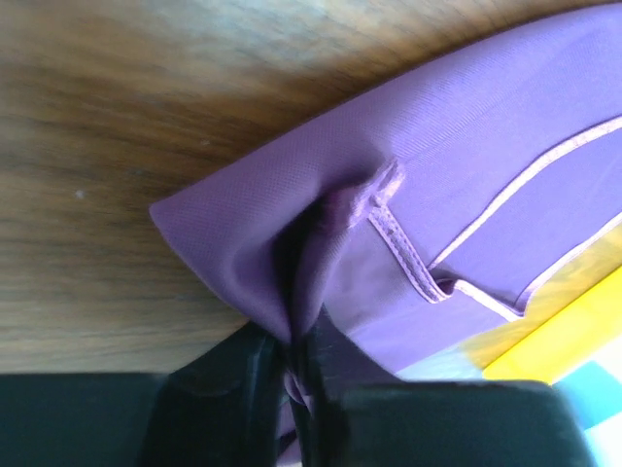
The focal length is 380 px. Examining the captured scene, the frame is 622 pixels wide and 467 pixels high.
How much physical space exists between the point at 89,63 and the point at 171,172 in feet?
0.092

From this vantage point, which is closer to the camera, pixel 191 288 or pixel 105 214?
pixel 105 214

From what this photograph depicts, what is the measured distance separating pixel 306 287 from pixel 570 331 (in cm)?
50.5

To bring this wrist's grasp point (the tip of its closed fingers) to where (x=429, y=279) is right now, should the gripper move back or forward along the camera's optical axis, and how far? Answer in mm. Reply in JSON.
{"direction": "forward", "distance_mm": 38}

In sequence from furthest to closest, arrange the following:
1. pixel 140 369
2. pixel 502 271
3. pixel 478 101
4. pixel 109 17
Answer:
pixel 502 271, pixel 140 369, pixel 478 101, pixel 109 17

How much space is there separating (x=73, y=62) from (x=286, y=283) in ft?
0.250

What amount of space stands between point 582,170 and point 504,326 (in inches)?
10.06

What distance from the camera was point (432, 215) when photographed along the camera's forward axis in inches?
6.08

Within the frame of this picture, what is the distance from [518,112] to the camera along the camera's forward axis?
0.424ft

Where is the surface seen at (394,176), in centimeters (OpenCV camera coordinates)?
(2.4, -1.8, 11.7)

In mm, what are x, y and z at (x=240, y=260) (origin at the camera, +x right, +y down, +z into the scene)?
(-20, 6, 98)

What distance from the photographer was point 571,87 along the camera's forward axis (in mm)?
133

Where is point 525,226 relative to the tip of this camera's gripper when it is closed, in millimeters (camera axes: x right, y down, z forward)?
(124, -30, 61)

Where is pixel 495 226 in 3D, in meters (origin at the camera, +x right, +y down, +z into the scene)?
(0.090, -0.005, 0.190)

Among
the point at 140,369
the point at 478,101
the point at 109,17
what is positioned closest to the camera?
the point at 109,17

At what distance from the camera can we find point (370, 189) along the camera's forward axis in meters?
0.107

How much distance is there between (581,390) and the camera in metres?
0.556

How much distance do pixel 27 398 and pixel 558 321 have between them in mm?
583

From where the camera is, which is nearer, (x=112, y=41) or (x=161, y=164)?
(x=112, y=41)

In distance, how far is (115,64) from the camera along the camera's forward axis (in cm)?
6.7

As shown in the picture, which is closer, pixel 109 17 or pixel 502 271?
pixel 109 17

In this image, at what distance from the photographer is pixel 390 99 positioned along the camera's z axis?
0.095 metres

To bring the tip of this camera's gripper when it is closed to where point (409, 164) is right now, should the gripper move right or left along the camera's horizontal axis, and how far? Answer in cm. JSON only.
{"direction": "right", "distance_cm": 3.8}

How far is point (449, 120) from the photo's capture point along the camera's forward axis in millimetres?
108

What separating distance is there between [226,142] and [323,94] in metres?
0.026

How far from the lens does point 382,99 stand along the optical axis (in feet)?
0.311

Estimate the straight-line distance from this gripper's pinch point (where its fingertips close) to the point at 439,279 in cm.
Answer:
9.2
